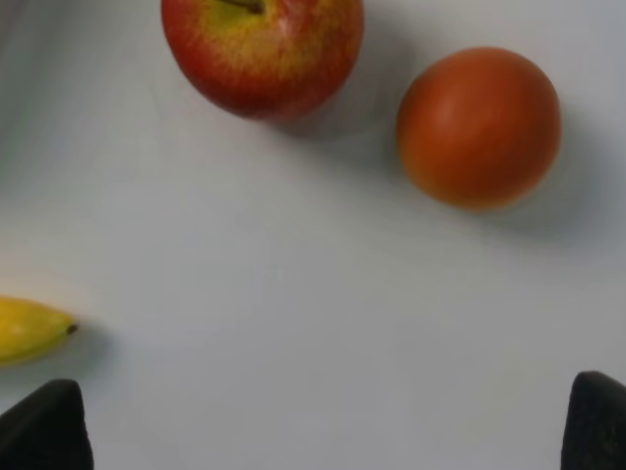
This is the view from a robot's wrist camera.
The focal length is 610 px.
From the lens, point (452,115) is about 0.231 meters away.
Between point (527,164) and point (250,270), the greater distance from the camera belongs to point (250,270).
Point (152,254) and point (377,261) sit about 0.107 meters from each other.
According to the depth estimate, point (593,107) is 0.273 meters from the camera.
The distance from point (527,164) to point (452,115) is 0.034 meters.
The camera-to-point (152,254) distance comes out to 0.294 meters.
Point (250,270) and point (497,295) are 0.115 meters apart.
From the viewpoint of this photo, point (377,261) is 0.286 meters away.
